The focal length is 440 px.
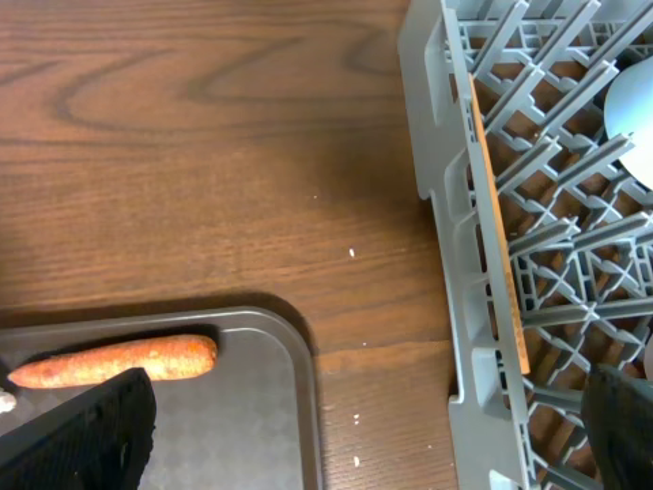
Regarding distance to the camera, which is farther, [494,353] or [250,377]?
[250,377]

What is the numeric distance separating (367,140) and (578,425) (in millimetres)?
273

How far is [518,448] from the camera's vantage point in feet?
0.719

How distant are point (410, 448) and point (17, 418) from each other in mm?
269

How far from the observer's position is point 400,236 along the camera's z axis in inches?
13.71

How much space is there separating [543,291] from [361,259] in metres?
0.140

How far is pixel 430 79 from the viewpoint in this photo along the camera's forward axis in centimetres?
30.8

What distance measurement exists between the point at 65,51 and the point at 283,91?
0.182 metres

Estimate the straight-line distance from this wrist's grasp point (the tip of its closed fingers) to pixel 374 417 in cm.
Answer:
24.2

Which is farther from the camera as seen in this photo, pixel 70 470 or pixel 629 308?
pixel 629 308

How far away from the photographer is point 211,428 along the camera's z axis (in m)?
0.311

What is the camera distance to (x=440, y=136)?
300 mm

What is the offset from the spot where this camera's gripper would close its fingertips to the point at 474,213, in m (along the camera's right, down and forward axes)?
(0.082, -0.054, 0.164)

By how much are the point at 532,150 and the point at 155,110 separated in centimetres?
29.6

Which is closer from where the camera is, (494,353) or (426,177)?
(494,353)

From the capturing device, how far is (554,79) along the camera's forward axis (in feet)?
1.185

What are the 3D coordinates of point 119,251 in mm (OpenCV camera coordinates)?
(-154, 5, 340)

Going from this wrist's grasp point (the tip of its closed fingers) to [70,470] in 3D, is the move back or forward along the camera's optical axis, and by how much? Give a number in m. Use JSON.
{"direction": "back", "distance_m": 0.022}

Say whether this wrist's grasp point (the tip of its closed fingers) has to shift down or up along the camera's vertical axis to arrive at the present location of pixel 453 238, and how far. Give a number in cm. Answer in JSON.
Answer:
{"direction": "up", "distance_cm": 3.8}

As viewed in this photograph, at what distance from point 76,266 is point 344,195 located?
20.7 centimetres

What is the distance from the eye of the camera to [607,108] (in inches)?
12.55

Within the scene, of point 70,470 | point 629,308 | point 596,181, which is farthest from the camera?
point 596,181

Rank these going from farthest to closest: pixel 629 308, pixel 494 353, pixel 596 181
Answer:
pixel 596 181 → pixel 629 308 → pixel 494 353

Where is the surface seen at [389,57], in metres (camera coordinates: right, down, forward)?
(0.056, -0.165, 0.384)

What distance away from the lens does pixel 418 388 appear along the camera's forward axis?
322mm

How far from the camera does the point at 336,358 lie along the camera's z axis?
0.326 meters

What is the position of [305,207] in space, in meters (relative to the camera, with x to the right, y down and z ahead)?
(-0.016, -0.030, 0.352)
